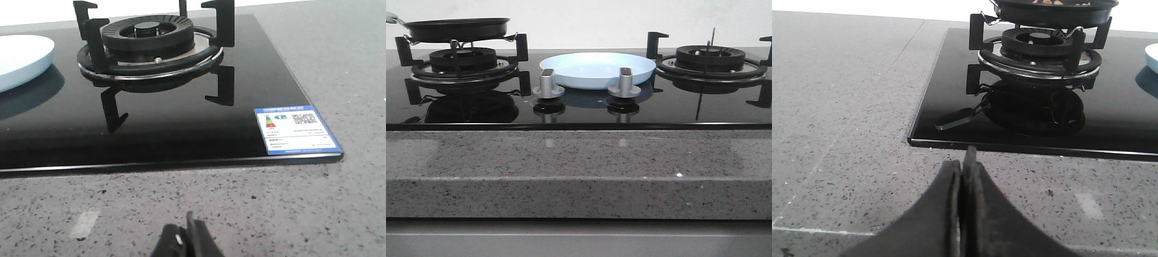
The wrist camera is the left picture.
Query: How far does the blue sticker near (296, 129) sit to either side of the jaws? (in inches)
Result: Right: 3.1 in.
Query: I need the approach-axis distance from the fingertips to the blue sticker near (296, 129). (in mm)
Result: ~137 mm.
